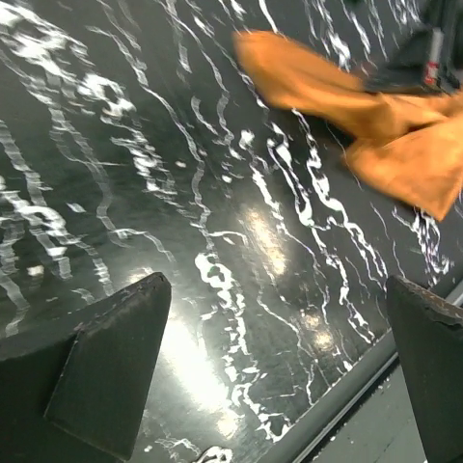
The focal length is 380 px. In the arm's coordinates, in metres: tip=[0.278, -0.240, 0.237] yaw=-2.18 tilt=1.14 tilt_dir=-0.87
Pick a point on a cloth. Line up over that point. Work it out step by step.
Cloth: pixel (417, 149)
Where the gripper would land: (158, 299)
Gap right in the image ≈ 0.265 m
Gap up in the image ≈ 0.181 m
Image right, in the arm's axes = (cos(yaw), sin(yaw)) = (cos(-2.18), sin(-2.18)) = (-0.572, -0.820)
Image up, in the arm's axes = (-sin(yaw), cos(yaw)) = (0.820, -0.572)
Move = gap right × image right + gap up × image up = 0.265 × (-0.572, -0.820) + 0.181 × (0.820, -0.572) = (-0.003, -0.321) m
Target = tip + move = (0.278, -0.240) + (-0.003, -0.321) = (0.275, -0.561) m
Distance to move = √((-0.003)² + (-0.321)²) = 0.321 m
Already lined up (within 0.02 m)? 0.321 ≥ 0.02, so no
